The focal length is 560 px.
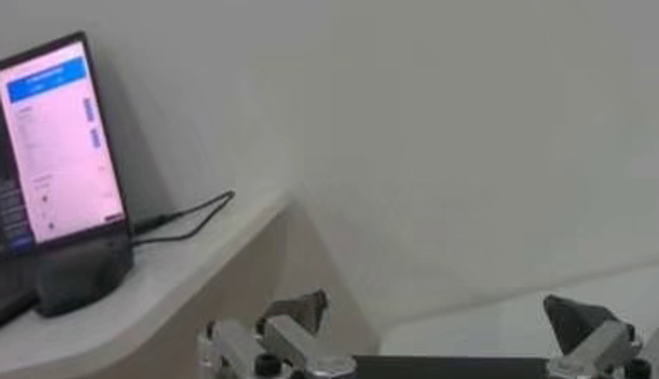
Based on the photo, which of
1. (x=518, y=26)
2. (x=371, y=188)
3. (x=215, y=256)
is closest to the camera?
(x=215, y=256)

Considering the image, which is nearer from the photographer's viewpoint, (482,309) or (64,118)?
(482,309)

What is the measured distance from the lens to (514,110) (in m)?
0.601

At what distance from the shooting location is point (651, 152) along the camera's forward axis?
57.2 centimetres

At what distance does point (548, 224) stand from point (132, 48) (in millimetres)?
539

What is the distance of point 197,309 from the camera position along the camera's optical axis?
0.797 metres

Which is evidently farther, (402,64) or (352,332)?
(352,332)

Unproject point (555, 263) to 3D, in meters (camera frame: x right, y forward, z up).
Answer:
(0.268, 0.638, -0.088)

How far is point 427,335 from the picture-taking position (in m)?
0.659

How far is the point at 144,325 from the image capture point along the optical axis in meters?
0.419

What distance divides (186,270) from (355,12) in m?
0.326

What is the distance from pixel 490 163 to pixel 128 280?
0.387m

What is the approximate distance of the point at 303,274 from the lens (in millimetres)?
737

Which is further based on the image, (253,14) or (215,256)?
(253,14)

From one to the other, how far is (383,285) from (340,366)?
561 mm

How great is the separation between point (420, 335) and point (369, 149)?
0.749ft

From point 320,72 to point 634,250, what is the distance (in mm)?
417

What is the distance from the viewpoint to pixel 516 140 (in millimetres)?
611

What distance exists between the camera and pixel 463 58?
23.67 inches

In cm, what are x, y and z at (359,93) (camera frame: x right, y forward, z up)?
(3.6, 64.7, 11.1)

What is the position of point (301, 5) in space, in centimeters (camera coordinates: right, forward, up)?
(-3.0, 63.6, 20.7)

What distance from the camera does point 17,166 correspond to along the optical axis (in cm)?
74.3

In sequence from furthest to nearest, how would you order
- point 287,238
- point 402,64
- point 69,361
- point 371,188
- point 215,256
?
point 287,238 > point 371,188 > point 402,64 > point 215,256 > point 69,361
